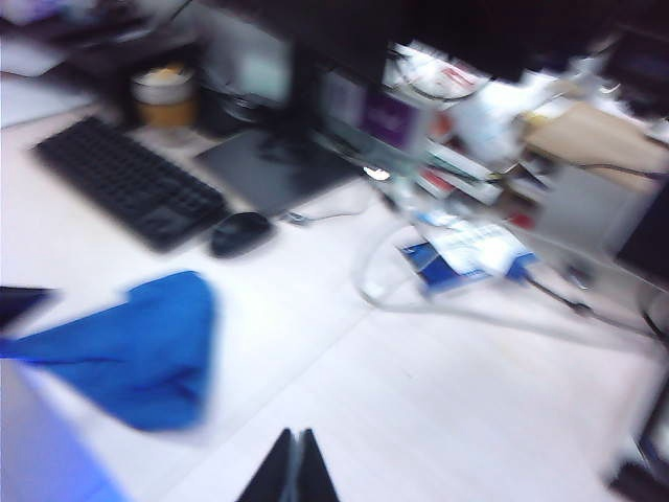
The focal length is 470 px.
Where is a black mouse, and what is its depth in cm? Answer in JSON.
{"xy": [240, 232], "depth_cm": 69.1}
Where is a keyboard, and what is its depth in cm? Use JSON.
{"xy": [163, 203], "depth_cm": 72.6}
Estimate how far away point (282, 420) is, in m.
0.520
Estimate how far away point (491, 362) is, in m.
0.596
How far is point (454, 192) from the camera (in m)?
0.826
